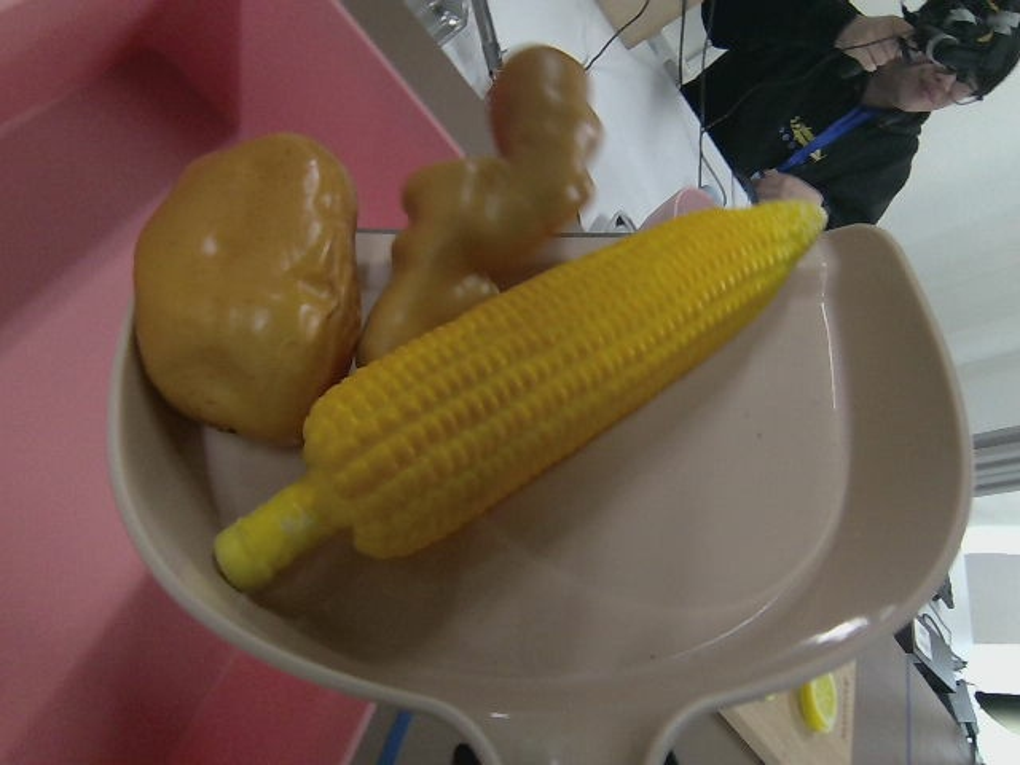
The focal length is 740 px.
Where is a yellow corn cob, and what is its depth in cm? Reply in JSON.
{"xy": [448, 423], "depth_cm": 15.6}
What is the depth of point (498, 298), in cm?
17.6
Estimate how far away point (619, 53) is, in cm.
110.9
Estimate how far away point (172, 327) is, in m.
0.164
